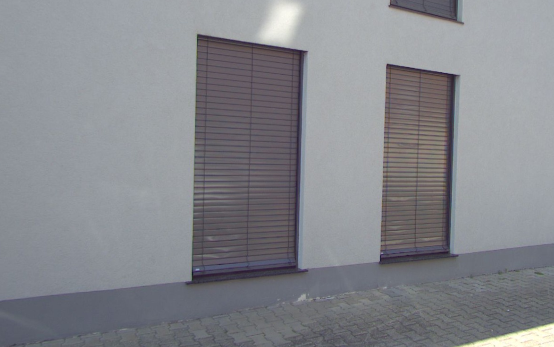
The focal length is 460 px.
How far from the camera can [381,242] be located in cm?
546

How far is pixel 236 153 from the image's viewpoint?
4.67 meters

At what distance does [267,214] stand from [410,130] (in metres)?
2.14

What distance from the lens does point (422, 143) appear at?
18.8ft

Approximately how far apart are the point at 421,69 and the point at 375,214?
72.2 inches

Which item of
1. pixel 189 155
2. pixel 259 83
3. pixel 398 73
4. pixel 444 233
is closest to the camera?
pixel 189 155

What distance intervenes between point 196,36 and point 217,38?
207 mm

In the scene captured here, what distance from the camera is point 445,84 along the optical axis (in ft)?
19.3

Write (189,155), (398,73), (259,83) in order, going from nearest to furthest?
(189,155), (259,83), (398,73)

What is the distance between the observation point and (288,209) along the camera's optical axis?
494cm

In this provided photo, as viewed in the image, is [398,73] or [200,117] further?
[398,73]

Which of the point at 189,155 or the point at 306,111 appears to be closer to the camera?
the point at 189,155

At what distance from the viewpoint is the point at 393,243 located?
5.53 m

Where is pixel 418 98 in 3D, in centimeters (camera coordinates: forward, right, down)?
(561, 174, -89)

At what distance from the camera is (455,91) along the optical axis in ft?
19.1

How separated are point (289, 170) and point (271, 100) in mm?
737

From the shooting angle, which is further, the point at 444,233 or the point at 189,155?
the point at 444,233

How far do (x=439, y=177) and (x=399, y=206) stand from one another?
715 millimetres

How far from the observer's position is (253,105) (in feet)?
15.5

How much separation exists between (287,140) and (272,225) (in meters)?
0.88

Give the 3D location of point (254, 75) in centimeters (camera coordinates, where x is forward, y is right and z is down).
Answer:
(469, -23, -95)

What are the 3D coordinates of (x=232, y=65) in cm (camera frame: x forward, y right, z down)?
(458, -43, -102)

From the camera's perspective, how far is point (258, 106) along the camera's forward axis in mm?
4775
